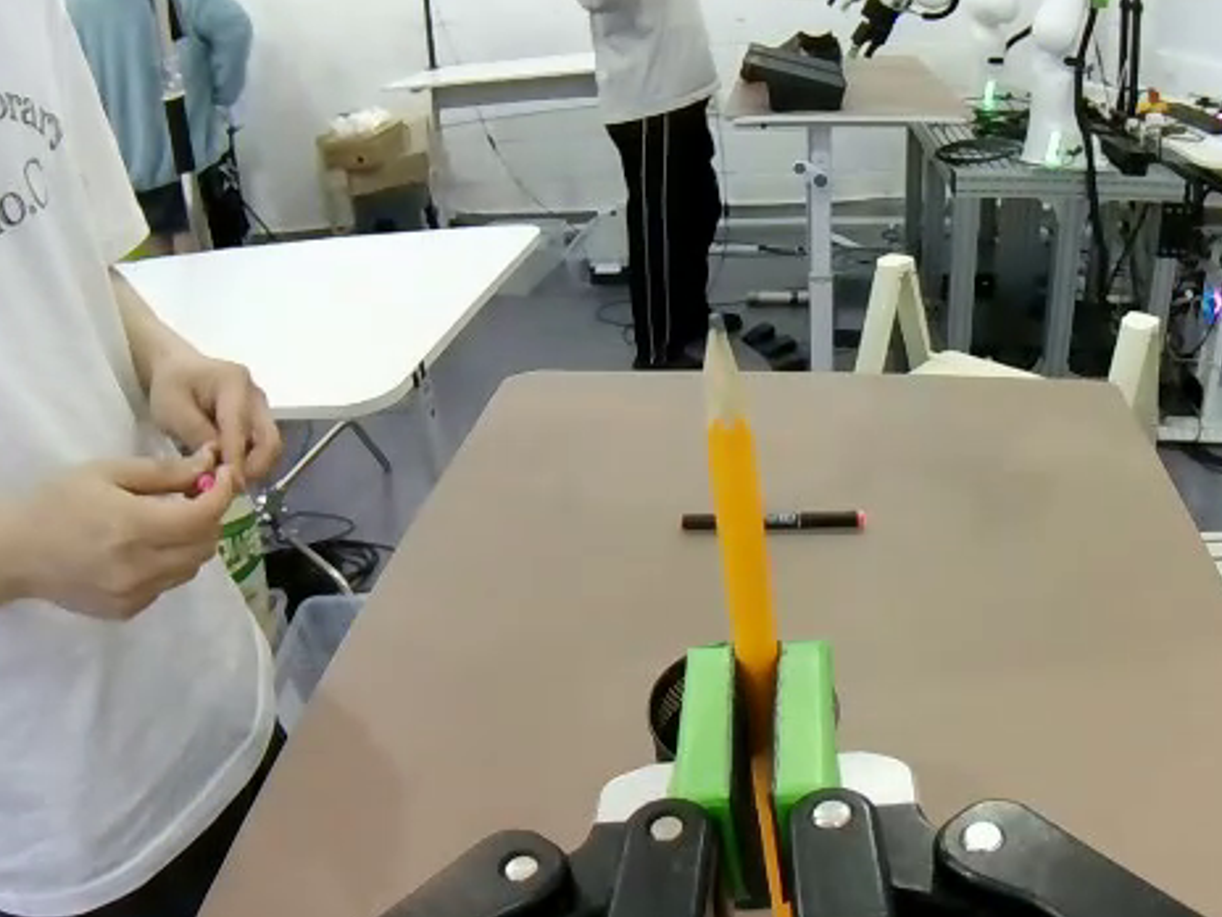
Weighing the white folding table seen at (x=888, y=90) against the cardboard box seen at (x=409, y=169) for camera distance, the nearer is the white folding table.
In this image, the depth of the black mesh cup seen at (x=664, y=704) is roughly 0.41 m.
